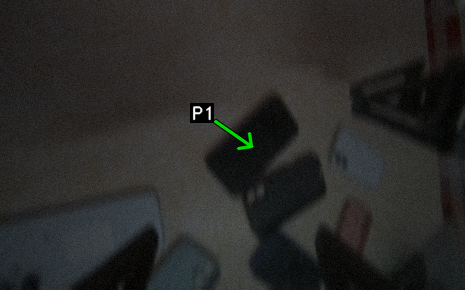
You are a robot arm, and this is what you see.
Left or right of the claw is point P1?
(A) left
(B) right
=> (B)
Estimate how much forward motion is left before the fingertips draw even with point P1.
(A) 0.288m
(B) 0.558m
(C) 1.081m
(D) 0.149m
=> (D)
